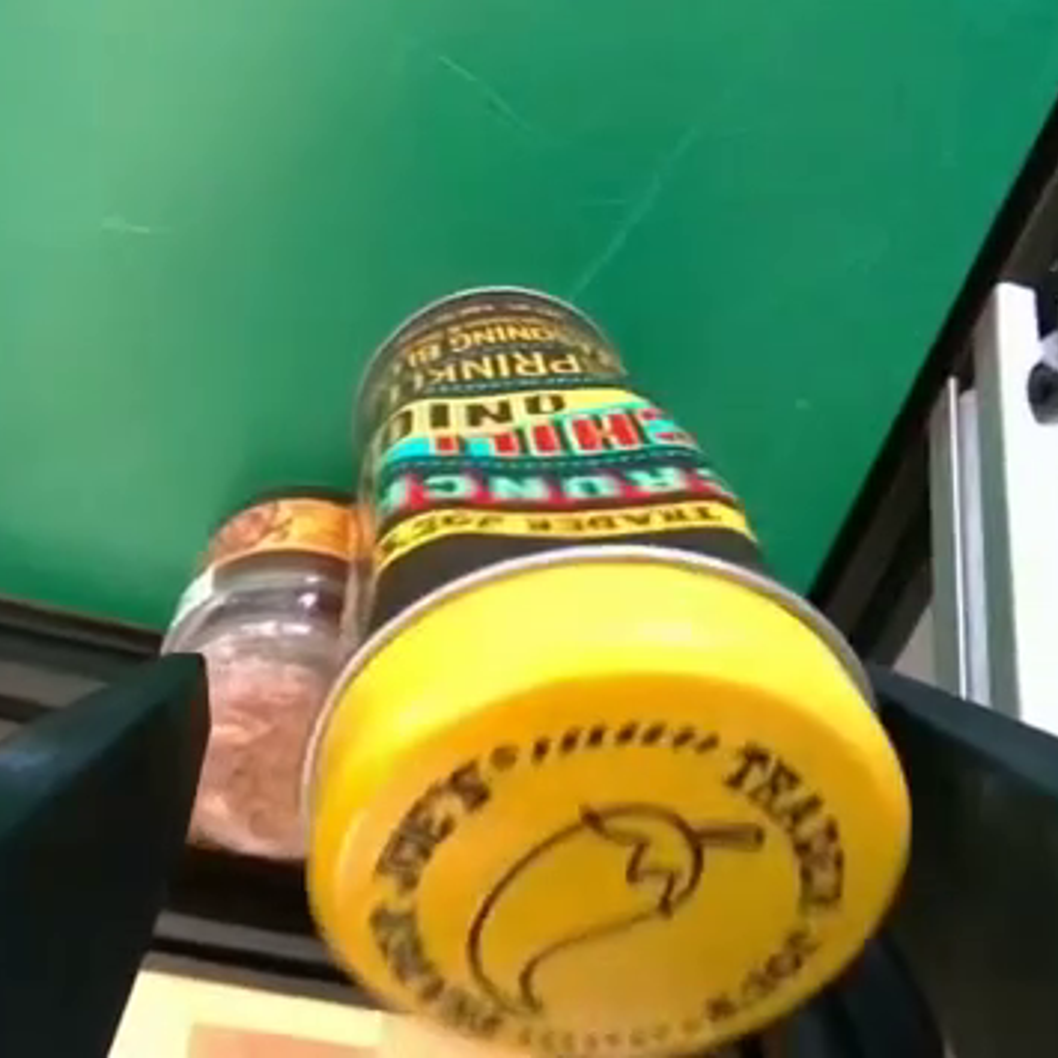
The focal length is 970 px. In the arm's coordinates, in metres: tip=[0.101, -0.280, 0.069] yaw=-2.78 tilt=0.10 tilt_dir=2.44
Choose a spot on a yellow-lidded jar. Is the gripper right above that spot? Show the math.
Yellow-lidded jar: at (609, 791)
Where the gripper would land: (485, 700)
Error right in the picture ~ 0.005 m
Error up in the picture ~ 0.013 m (measured parallel to the ground, though from here the point appears below the landing spot)
Picture right, in the arm's axes = (cos(yaw), sin(yaw)) = (cos(-2.78), sin(-2.78)) = (-0.935, -0.354)
Picture up, in the arm's axes = (-sin(yaw), cos(yaw)) = (0.354, -0.935)
Move = error right * picture right + error up * picture up = 0.005 * (-0.935, -0.354) + 0.013 * (0.354, -0.935) = (0.000, -0.014) m
Goal = tip + move = (0.101, -0.280) + (0.000, -0.014) = (0.101, -0.294) m
Distance to move = sqrt(0.000**2 + (-0.014)**2) = 0.014 m
Lined up (within 0.02 m)? 0.014 < 0.02, so yes
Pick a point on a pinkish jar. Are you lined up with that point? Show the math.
Pinkish jar: at (269, 630)
Where the gripper would land: (485, 700)
Error right in the picture ~ -0.028 m
Error up in the picture ~ -0.009 m (measured parallel to the ground, though from here the point appears above the landing spot)
Picture right, in the arm's axes = (cos(yaw), sin(yaw)) = (cos(-2.78), sin(-2.78)) = (-0.935, -0.354)
Picture up, in the arm's axes = (-sin(yaw), cos(yaw)) = (0.354, -0.935)
Move = error right * picture right + error up * picture up = -0.028 * (-0.935, -0.354) + (-0.009) * (0.354, -0.935) = (0.023, 0.018) m
Goal = tip + move = (0.101, -0.280) + (0.023, 0.018) = (0.124, -0.262) m
Distance to move = sqrt(0.023**2 + 0.018**2) = 0.029 m
Lined up (within 0.02 m)? 0.029 >= 0.02, so no
